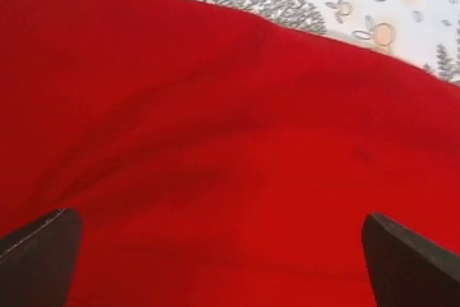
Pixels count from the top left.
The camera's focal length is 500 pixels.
In the pointing direction, the distance still to close between the jaws and the red cloth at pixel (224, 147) is 5.2 cm.
The lateral shift required before the jaws line up with the red cloth is 0.2 cm right.
